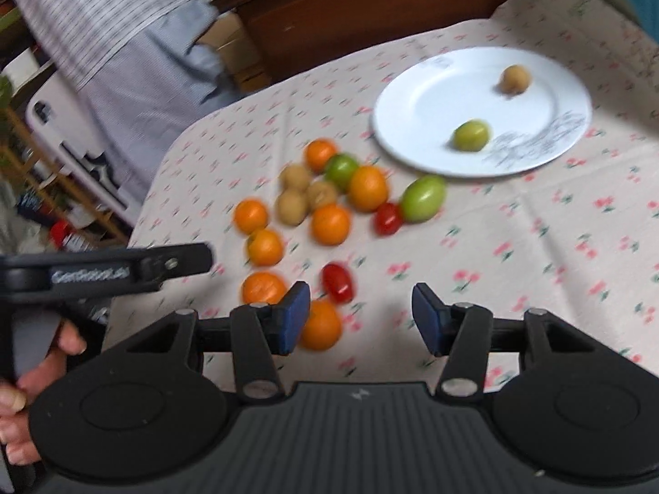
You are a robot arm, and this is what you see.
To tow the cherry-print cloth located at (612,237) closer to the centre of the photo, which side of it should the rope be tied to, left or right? left
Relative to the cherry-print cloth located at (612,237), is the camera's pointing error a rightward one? no
